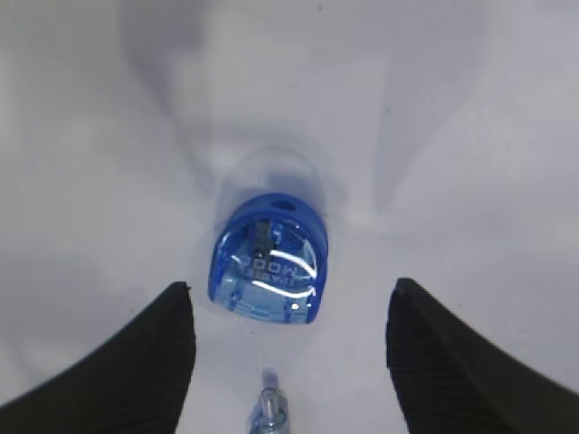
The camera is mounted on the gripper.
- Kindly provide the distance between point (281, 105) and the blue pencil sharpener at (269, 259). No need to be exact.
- around 48 mm
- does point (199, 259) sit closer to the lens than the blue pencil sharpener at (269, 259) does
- no
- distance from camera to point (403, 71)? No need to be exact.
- around 131 mm
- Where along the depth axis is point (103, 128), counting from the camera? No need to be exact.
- around 146 mm
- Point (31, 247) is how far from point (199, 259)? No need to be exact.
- around 62 mm
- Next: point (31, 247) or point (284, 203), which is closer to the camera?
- point (284, 203)
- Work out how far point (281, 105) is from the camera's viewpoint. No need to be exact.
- around 138 mm
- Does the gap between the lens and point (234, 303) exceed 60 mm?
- yes
